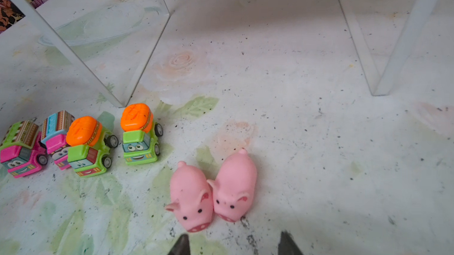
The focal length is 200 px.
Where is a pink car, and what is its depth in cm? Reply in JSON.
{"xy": [22, 152], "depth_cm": 20.7}
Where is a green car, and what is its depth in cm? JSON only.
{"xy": [140, 142], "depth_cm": 18.2}
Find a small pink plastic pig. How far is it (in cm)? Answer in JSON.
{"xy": [190, 206], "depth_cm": 14.5}
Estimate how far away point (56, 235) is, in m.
0.178
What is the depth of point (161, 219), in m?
0.168
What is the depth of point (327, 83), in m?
0.211
